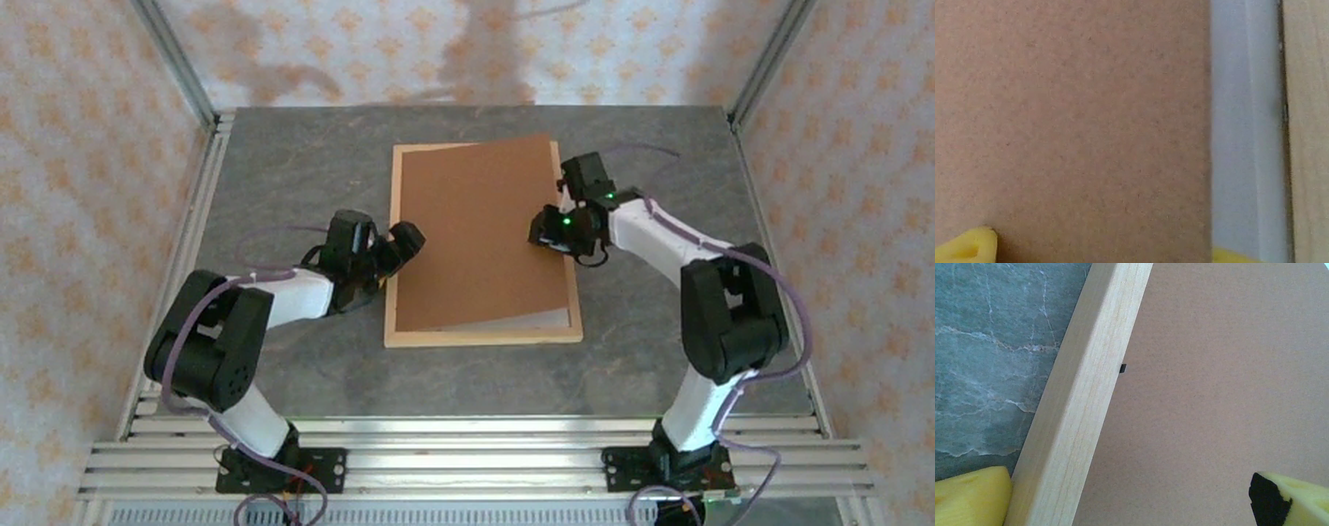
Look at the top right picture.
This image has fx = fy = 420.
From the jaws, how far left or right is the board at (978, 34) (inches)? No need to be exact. 1 inch left
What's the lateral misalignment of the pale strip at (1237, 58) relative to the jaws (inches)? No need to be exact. 2 inches right
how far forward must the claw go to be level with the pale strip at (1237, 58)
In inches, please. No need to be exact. around 2 inches
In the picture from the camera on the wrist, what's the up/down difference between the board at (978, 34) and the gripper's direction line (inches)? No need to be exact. 2 inches up
